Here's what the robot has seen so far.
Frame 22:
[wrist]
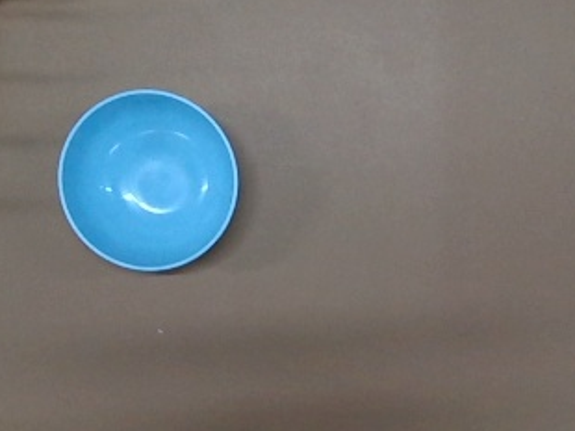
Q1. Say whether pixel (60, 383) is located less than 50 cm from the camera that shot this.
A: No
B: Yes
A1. A

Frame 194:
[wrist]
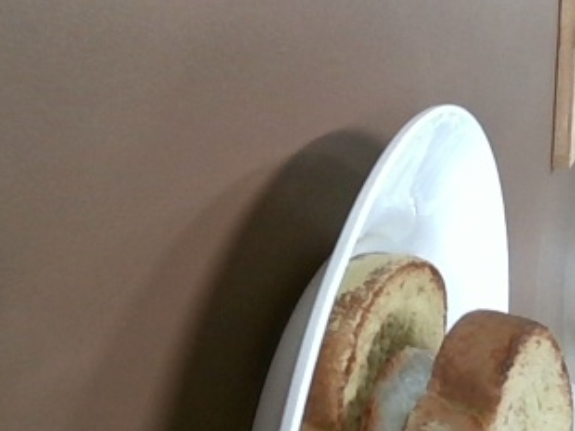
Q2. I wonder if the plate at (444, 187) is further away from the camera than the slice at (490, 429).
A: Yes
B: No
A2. A

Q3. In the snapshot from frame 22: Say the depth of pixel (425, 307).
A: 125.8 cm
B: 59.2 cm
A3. B

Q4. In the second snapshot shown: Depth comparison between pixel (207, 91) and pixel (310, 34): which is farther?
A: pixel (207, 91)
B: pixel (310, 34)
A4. B

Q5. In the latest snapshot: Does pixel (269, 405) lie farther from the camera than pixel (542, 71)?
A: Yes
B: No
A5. B

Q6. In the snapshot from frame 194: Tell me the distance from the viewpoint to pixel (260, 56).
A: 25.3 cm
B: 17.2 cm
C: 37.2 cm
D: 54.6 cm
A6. B

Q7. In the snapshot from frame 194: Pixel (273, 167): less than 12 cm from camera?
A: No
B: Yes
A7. A

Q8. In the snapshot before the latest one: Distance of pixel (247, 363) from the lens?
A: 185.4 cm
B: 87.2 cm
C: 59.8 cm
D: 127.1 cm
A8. C

